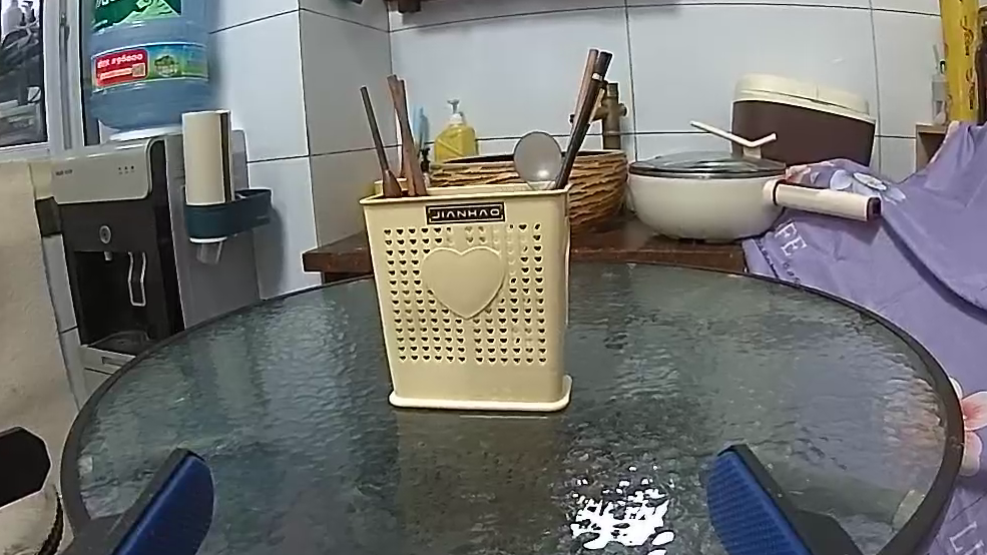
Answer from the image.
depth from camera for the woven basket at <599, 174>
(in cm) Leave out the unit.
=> 106.0
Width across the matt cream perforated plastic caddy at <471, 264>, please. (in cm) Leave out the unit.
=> 13.2
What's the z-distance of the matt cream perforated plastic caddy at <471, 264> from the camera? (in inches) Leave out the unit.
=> 16.3
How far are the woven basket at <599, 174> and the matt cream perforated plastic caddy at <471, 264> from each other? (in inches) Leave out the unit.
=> 27.8
